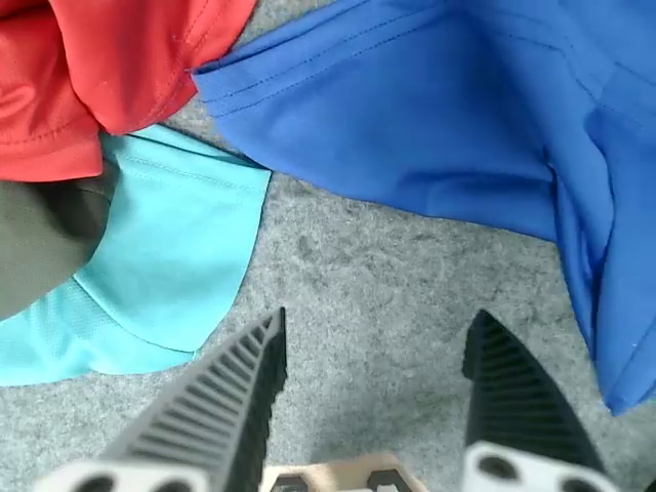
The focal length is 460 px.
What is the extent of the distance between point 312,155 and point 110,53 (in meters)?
0.09

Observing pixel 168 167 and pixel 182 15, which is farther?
pixel 168 167

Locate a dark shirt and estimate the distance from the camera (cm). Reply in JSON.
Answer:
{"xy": [41, 247], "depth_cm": 18.3}

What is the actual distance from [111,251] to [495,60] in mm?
199

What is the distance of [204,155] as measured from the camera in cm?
21.5

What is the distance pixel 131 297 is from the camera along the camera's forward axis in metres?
0.22

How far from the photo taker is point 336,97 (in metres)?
0.21

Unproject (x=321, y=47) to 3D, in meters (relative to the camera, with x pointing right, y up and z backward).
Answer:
(-0.002, 0.090, -0.210)

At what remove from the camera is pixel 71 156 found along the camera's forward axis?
0.589ft

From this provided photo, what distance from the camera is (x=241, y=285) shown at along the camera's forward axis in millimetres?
232

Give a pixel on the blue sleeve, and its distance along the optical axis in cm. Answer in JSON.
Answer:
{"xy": [390, 133], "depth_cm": 21.7}

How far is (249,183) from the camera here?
0.703 ft

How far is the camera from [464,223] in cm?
23.1

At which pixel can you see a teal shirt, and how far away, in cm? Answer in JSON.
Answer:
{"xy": [154, 265], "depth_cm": 22.0}

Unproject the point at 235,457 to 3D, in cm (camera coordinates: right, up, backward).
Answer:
(-1.5, -3.5, -7.7)

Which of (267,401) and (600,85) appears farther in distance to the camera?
(600,85)

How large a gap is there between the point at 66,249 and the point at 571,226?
0.727ft

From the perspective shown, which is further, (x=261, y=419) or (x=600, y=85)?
(x=600, y=85)

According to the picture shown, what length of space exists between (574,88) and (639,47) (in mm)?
36

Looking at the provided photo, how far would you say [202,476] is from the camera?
72 mm
